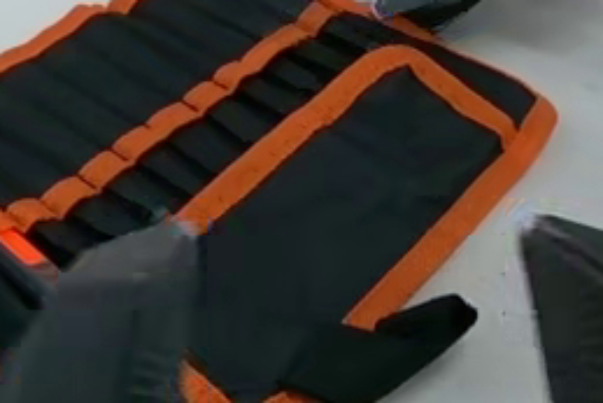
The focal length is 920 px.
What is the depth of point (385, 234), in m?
0.266
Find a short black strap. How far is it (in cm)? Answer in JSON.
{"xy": [345, 369], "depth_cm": 23.0}
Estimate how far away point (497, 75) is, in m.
0.321
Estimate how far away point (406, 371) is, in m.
0.231
